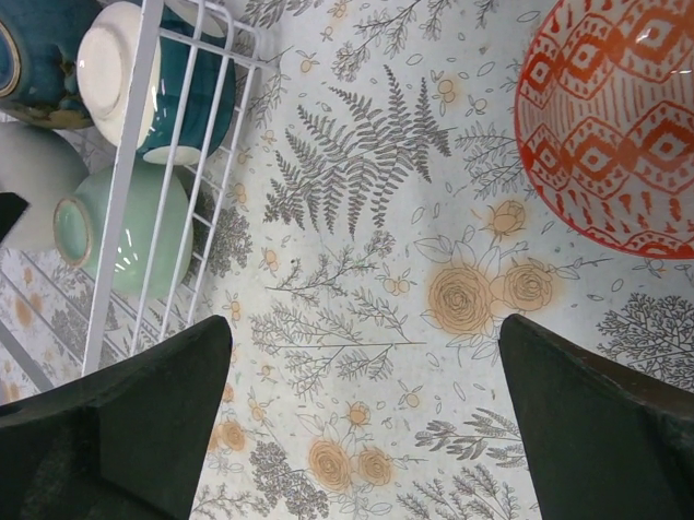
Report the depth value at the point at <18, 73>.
~0.346 metres
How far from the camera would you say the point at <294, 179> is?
~0.343 metres
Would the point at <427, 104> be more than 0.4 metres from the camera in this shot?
no
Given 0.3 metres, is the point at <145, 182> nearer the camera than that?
no
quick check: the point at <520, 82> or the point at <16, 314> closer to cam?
the point at <520, 82>
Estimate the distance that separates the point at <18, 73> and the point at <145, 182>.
~0.113 metres
